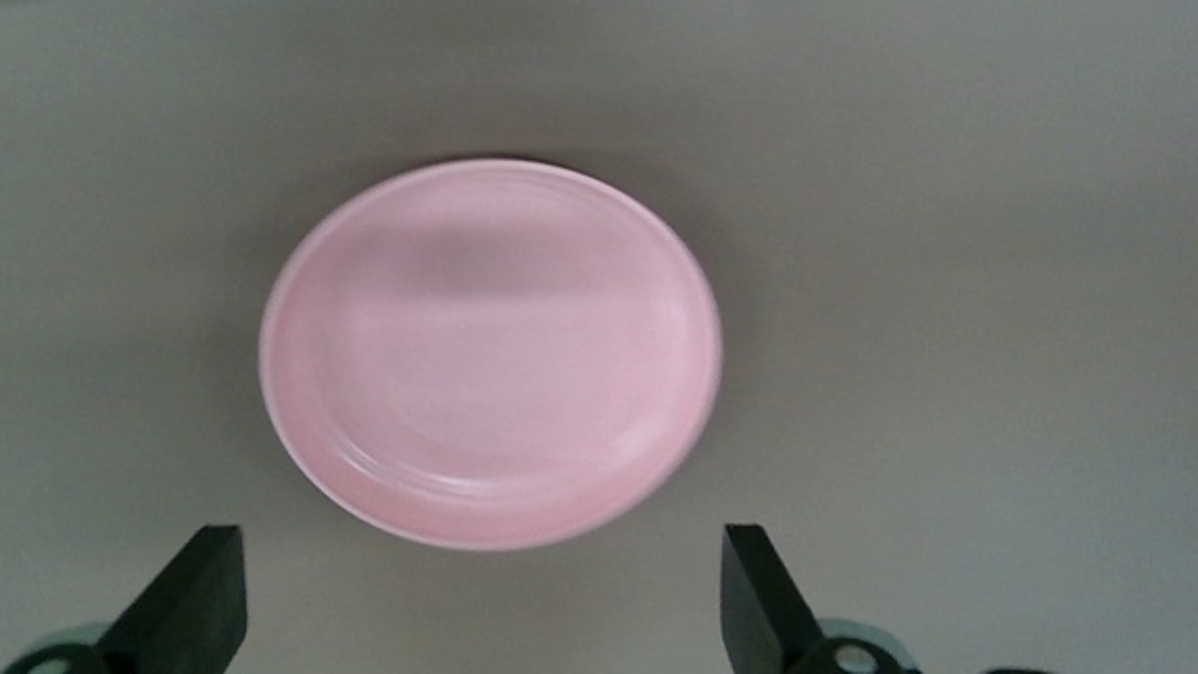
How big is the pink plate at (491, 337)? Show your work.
Actual size ~ 19.7 cm
Edges: (261, 353), (719, 353)
Apparent size = 719 - 261 = 458 px
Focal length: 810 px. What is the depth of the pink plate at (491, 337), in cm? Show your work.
Distance = focal length * actual size / apparent size = 810 * 19.7 / 458 = 34.8 cm
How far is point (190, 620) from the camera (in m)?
0.128
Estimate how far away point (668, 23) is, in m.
0.323
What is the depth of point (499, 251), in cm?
35.3
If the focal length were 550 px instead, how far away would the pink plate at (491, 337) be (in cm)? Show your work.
Distance = focal length * actual size / apparent size = 550 * 19.7 / 458 = 23.7 cm
